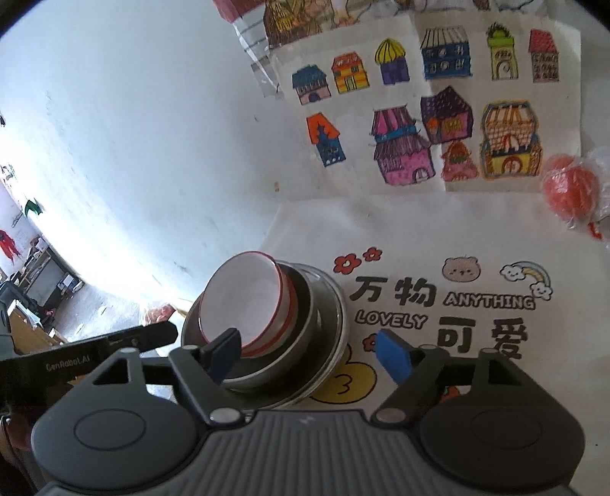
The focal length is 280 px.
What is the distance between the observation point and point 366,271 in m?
0.293

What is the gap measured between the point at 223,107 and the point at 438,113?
0.998 ft

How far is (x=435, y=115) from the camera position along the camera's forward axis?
264 millimetres

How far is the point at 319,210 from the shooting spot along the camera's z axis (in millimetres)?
404

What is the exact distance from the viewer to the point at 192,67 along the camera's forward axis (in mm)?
323

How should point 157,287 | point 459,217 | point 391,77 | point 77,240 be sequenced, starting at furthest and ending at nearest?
point 77,240 > point 157,287 > point 459,217 > point 391,77

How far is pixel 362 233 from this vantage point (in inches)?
13.24

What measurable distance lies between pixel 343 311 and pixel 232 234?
1.453 feet

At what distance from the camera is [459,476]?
3.4cm

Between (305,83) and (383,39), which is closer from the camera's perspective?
(383,39)

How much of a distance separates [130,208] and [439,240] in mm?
832

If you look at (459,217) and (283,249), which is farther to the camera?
(283,249)

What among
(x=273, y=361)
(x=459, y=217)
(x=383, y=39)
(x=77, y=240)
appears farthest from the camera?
(x=77, y=240)

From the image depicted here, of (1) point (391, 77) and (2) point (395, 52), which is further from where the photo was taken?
(1) point (391, 77)

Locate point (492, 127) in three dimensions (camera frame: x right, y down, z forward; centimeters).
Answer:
(20.9, -15.7, 24.3)

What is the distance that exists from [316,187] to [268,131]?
11.3 cm

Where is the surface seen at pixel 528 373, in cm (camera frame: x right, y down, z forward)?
(16.5, 8.1, 15.2)

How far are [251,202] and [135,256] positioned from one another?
0.801 meters

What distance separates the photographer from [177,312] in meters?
1.232

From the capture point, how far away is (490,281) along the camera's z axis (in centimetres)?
22.1

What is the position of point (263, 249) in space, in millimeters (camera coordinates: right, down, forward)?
(-64, -23, 398)

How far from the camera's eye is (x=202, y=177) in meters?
0.509

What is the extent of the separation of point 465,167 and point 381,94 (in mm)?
134
